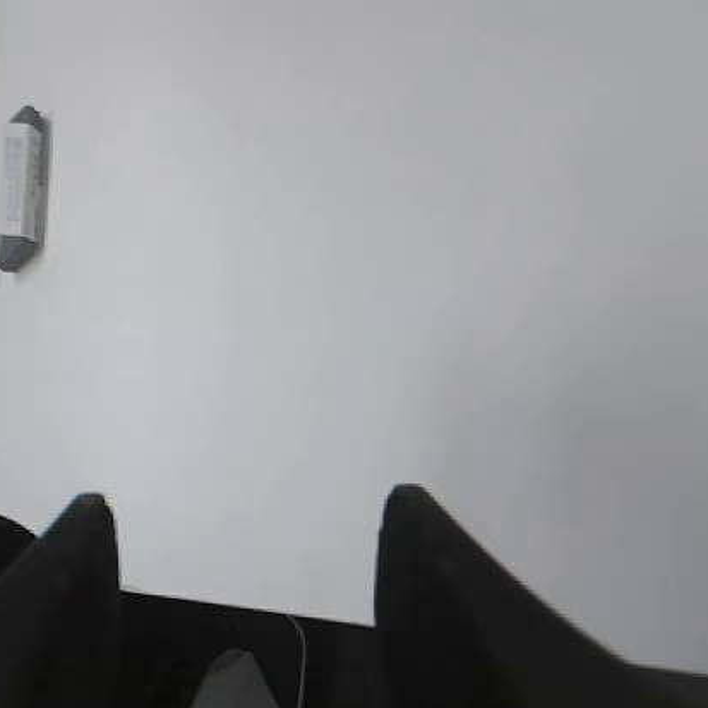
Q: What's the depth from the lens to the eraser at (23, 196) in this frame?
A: 33.0 cm.
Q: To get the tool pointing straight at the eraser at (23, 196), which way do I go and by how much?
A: Left by 8.4 cm, then up by 0.2 cm.
